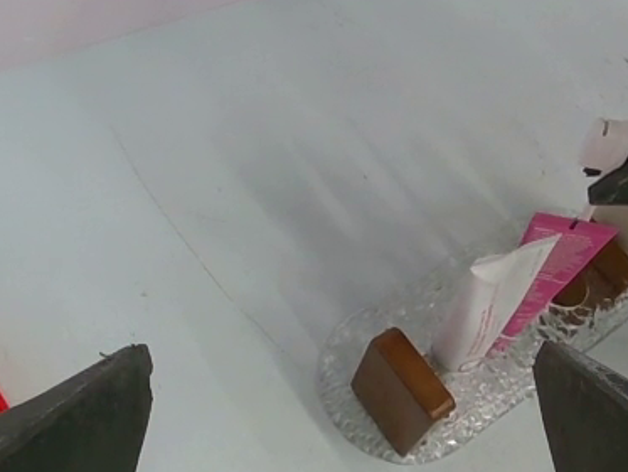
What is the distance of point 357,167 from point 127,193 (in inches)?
7.26

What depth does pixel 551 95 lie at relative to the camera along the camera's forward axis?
632 millimetres

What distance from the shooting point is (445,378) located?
38.9 centimetres

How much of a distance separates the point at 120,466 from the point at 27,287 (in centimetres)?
36.1

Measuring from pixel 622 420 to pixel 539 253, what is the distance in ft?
0.76

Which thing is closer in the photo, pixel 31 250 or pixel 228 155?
pixel 31 250

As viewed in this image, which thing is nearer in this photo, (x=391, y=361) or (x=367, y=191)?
(x=391, y=361)

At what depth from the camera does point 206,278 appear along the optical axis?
1.560 ft

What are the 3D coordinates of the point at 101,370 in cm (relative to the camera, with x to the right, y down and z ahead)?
(-4.2, 2.7, 13.1)

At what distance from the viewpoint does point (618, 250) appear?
43.2cm

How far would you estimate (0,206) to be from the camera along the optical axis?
19.29 inches

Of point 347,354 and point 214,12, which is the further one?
point 214,12

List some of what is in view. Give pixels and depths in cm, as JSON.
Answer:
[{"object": "tray", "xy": [482, 415], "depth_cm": 42.8}]

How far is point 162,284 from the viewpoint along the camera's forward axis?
470mm

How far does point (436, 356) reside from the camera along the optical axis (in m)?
0.38

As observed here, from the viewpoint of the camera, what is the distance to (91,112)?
55.1cm

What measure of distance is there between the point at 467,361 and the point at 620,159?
139 millimetres

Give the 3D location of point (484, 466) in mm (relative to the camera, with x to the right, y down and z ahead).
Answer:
(112, 152, 420)
